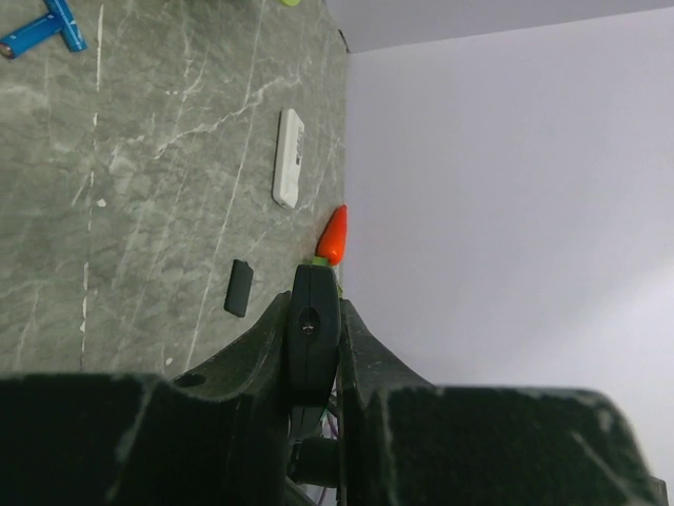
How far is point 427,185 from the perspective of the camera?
83.6 cm

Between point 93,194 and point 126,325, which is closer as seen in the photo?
point 93,194

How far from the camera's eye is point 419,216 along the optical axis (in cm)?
83.5

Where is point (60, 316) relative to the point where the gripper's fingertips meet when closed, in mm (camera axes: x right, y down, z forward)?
(-165, 20, 104)

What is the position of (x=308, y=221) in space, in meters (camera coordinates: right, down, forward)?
(-0.044, -0.054, 0.655)

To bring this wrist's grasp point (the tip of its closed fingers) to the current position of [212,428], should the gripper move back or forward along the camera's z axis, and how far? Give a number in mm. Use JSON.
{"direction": "back", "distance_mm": 100}

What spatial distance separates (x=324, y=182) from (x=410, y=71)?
0.34 meters

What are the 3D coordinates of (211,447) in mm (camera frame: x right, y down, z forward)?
(-16, 25, 53)

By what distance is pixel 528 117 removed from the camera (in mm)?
788

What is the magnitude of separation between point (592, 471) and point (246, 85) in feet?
1.66

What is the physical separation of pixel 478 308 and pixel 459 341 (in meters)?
0.07

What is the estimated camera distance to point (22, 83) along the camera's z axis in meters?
0.23

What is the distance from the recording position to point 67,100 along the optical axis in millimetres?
258

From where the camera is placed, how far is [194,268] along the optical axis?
381 millimetres

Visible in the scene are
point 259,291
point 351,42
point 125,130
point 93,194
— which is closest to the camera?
point 93,194

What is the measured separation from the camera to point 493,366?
77.5 cm

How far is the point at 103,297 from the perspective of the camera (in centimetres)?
28.4

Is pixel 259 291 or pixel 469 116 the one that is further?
pixel 469 116

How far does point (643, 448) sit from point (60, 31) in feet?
3.12

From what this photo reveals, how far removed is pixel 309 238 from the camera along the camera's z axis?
0.66 m

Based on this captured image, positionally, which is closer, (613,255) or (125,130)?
(125,130)

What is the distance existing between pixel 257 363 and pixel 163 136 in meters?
0.31

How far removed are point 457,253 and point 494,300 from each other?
0.11m

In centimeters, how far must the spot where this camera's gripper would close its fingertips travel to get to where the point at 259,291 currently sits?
36.1

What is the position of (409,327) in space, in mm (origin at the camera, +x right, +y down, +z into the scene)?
(147, 143, 826)

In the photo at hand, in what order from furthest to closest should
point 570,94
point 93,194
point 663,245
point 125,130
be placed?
point 570,94 > point 663,245 > point 125,130 > point 93,194

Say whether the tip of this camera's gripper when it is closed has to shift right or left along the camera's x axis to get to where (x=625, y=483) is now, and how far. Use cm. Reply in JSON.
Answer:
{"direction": "right", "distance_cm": 2.7}
